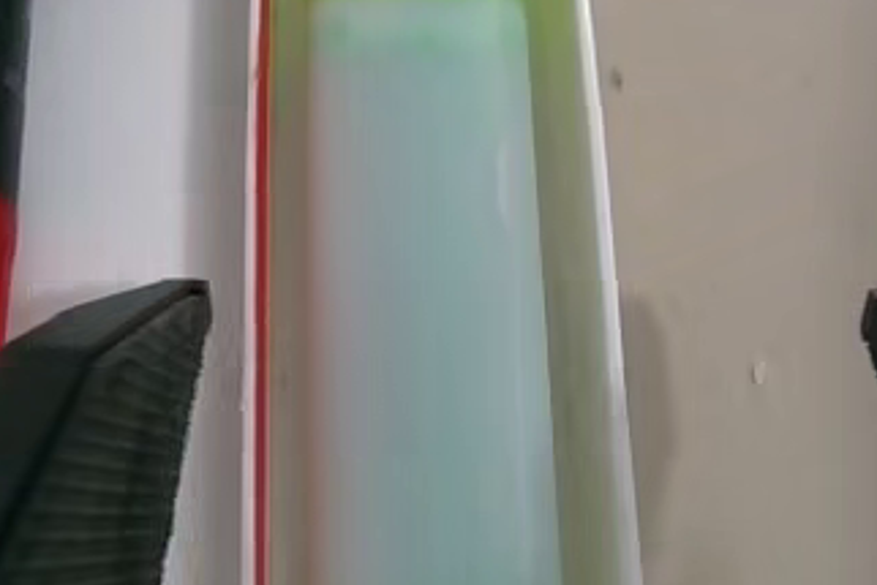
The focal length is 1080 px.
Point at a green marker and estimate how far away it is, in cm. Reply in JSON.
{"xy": [439, 575], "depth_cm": 10.8}
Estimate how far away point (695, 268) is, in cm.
12.8
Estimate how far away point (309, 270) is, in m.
0.118
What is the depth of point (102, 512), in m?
0.073
